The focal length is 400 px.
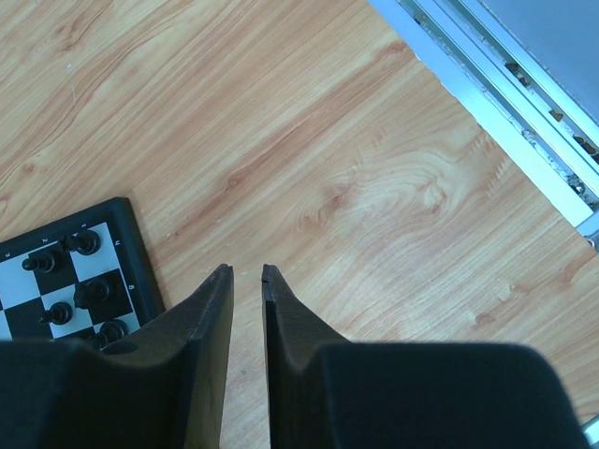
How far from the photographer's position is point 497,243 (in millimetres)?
265

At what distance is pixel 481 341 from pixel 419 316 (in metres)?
0.041

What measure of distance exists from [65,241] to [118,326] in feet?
0.217

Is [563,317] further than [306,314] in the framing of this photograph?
Yes

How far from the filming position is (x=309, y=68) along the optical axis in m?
0.273

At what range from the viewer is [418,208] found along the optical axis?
0.881ft

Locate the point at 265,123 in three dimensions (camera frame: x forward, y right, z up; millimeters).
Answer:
(275, -24, 70)

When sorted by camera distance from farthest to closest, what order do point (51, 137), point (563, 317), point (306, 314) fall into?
point (51, 137)
point (563, 317)
point (306, 314)

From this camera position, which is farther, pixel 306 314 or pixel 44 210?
pixel 44 210

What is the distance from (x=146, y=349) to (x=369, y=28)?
0.863 ft

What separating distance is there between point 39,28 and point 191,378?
33.3 centimetres

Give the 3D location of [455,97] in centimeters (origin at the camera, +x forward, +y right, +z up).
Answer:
(26.8, 10.0, 8.2)

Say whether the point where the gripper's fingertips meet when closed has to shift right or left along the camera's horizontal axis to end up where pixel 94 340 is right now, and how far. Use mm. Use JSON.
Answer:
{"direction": "left", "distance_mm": 107}

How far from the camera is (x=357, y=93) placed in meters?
0.271

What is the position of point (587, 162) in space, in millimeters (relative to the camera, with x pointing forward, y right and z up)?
(287, 193, 42)

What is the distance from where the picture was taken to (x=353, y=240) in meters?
0.271

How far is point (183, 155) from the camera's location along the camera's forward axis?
0.912ft

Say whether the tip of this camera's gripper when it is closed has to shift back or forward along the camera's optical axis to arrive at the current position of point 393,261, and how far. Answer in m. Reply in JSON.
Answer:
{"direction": "forward", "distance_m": 0.121}

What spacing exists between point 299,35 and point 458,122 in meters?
0.120

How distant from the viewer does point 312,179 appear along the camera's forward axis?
0.895ft

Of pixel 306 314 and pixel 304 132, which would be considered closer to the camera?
pixel 306 314

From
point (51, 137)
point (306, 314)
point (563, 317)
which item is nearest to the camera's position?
point (306, 314)

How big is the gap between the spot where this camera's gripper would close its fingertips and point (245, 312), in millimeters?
135

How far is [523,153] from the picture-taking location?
0.910 ft

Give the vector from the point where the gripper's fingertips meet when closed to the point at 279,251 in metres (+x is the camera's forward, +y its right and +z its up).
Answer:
(0.126, 0.005, 0.001)

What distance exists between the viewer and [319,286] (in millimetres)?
272

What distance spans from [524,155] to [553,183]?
0.089 feet
